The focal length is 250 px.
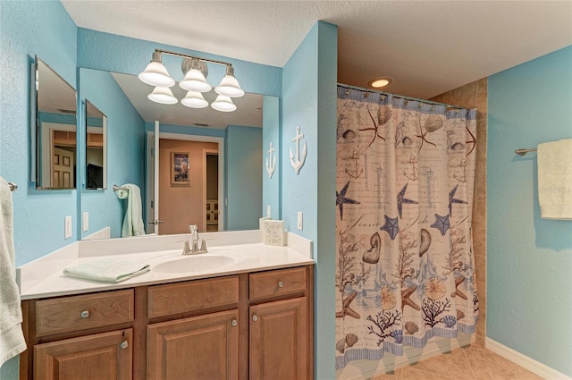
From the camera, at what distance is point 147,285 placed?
1141 millimetres

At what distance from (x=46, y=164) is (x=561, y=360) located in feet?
10.9

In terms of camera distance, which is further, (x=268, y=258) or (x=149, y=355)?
(x=268, y=258)

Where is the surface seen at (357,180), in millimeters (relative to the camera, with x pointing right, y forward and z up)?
(501, 1709, 68)

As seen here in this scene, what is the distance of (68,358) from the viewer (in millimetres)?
1021

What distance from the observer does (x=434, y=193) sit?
1974 mm

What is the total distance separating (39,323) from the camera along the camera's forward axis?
98 centimetres

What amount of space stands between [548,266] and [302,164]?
6.28ft

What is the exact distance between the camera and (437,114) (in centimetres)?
198

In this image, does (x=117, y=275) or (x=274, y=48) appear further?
(x=274, y=48)

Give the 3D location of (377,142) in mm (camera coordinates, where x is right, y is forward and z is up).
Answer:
(654, 1752, 338)

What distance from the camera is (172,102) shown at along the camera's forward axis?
1728mm

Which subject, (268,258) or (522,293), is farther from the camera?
(522,293)

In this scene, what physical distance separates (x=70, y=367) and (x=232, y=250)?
36.1 inches

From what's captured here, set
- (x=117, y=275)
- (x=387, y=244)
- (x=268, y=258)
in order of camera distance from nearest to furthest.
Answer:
(x=117, y=275), (x=268, y=258), (x=387, y=244)

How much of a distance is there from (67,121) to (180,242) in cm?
95

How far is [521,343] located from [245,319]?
2177 millimetres

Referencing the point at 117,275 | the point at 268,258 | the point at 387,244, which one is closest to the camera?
the point at 117,275

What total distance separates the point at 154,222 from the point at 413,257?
1.91 metres

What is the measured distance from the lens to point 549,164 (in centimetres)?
168

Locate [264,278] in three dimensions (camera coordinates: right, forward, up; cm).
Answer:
(-12, 135, -49)

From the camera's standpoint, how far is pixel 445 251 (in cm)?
197

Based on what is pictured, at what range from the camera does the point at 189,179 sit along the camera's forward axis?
1813 mm
